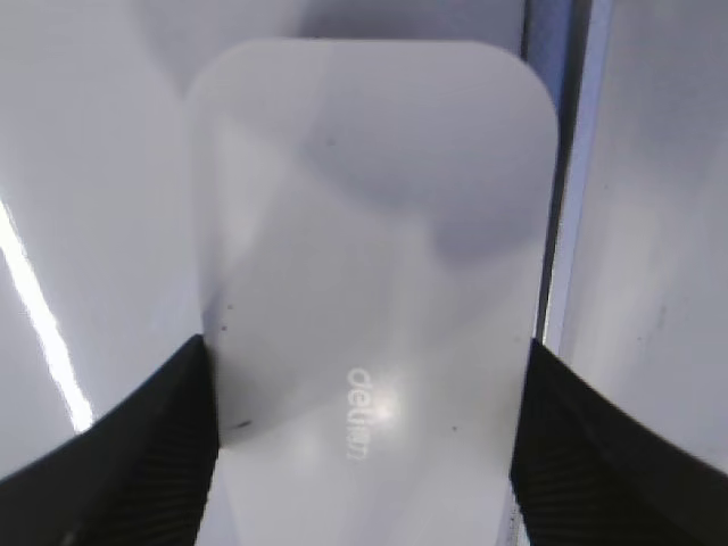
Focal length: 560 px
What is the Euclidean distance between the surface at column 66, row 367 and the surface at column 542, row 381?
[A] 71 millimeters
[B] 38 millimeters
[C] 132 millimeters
[C]

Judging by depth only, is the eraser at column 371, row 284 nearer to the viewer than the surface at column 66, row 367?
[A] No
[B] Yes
[B]

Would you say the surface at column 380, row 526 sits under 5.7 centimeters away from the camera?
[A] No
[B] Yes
[A]

